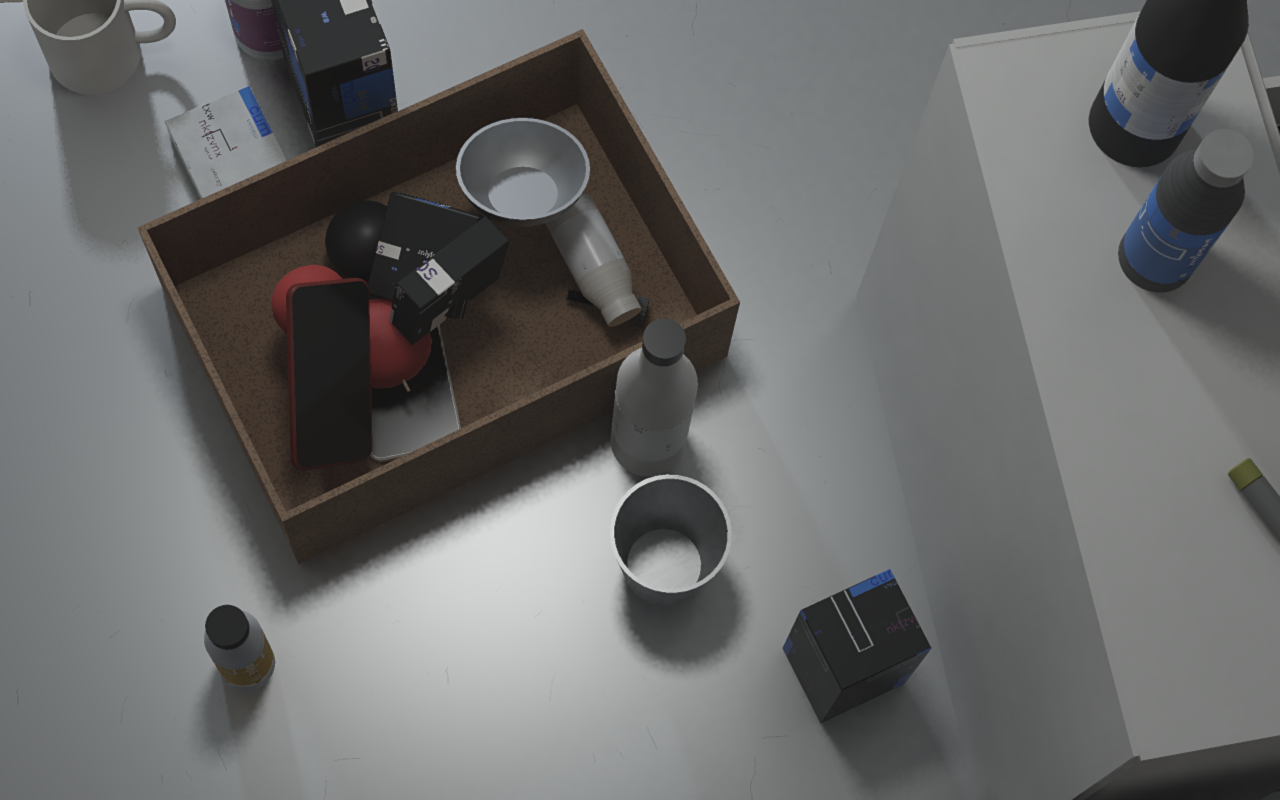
Input: Give me the direct distance from the bottle located at (1186, 212) to the cup located at (669, 537).
Output: 0.60m or so.
Input: Does the bottle located at (1186, 212) lie farther from the camera than the mug located at (99, 49)?
Output: no
Input: what depth is the bowl located at (522, 171) at
Output: I'd say 1.76m.
Input: camera to the cup located at (669, 537) distance pls
Output: About 1.75m from the camera.
Input: How far is it from the spot at (257, 321) over to the mug located at (99, 49)?
Output: roughly 0.25m
Input: What distance is the spot at (774, 571) from the camera at?
Output: 1.75m, roughly.
